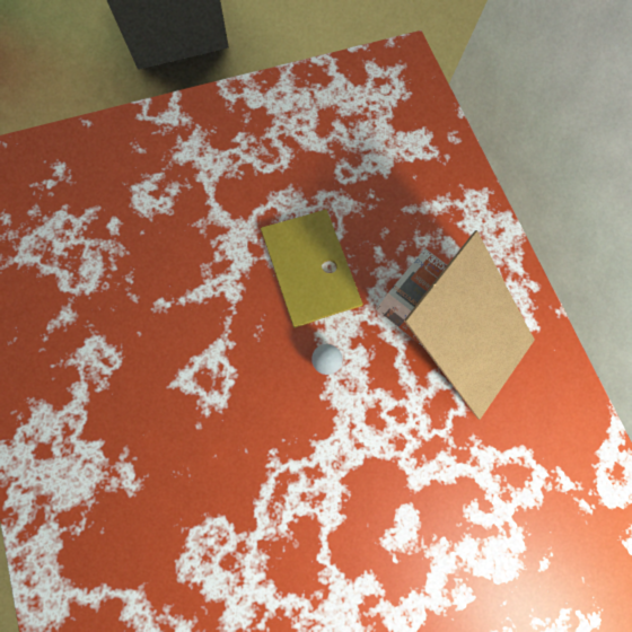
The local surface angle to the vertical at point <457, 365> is 53°.
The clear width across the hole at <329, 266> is 2.3cm.
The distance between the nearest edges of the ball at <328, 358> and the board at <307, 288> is 4.2cm.
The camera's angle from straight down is 14°.
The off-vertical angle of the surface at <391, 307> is 0°.
